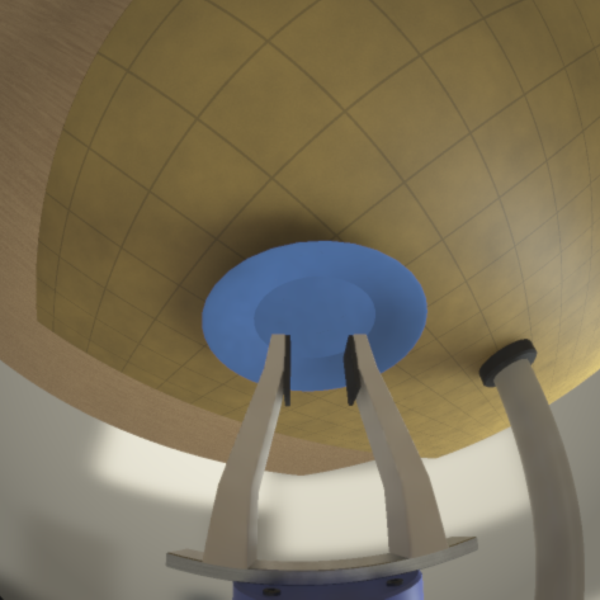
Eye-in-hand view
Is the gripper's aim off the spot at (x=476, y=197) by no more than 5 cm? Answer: no
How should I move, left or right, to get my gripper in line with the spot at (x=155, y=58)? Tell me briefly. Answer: left
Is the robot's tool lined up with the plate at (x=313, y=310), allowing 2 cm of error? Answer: no
